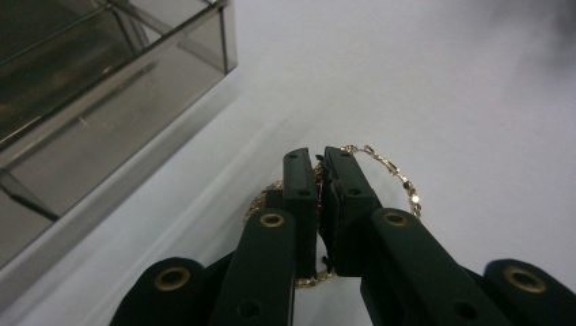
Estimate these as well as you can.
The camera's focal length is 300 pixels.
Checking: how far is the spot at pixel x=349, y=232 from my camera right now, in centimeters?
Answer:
about 7.8 centimeters
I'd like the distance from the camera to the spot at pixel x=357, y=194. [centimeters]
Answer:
about 7.7 centimeters
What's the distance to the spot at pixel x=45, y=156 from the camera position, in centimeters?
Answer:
about 6.8 centimeters
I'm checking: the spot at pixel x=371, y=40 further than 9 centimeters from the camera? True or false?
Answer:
true
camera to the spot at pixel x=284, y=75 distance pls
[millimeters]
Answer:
about 163 millimeters
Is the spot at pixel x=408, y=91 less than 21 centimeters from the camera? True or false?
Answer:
true
